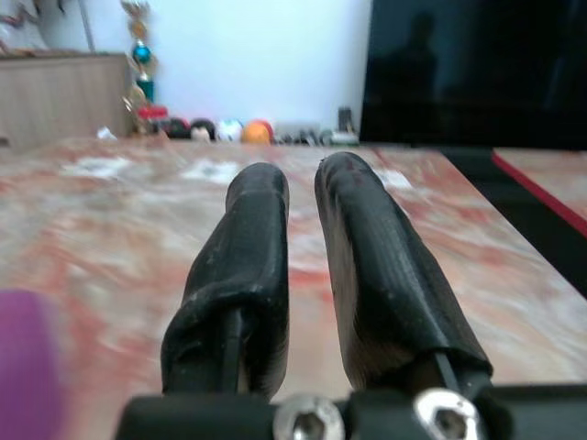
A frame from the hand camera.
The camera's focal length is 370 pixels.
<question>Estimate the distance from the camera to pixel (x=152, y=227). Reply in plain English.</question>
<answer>It's roughly 43.1 centimetres from the lens.</answer>
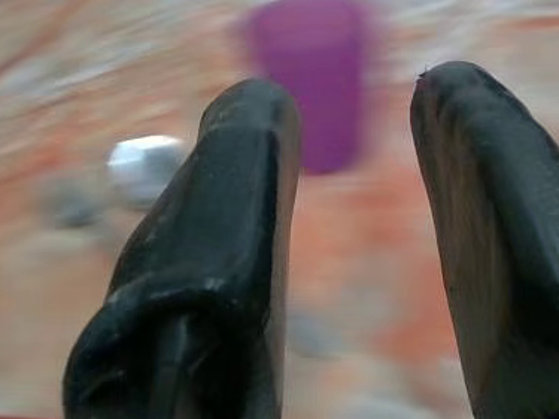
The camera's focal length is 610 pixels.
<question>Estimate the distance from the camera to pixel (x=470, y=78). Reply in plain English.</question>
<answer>It's roughly 8.7 centimetres from the lens.</answer>
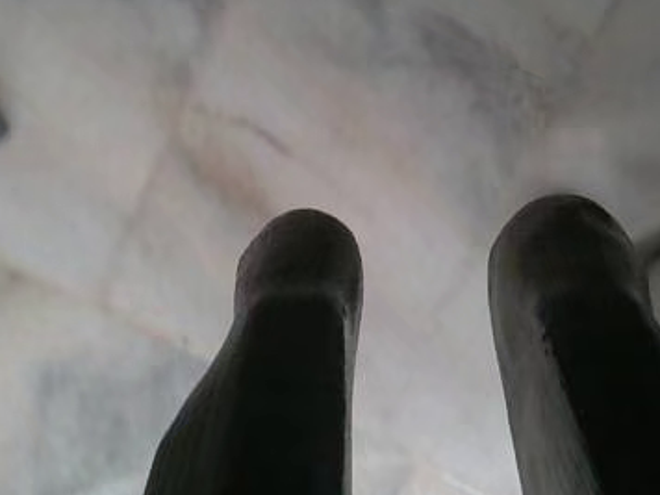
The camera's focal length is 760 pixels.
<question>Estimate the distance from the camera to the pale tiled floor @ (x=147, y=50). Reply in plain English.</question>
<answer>It's roughly 62.7 centimetres from the lens.</answer>
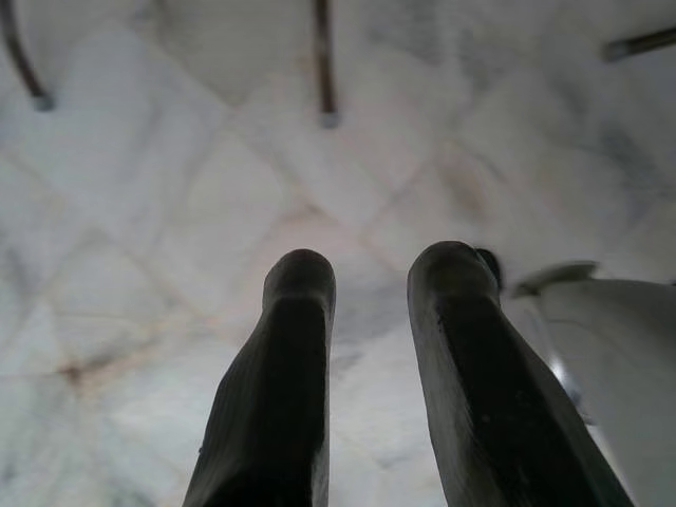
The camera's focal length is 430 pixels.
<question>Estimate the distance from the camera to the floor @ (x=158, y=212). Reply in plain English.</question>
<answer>It's roughly 63.7 centimetres from the lens.</answer>
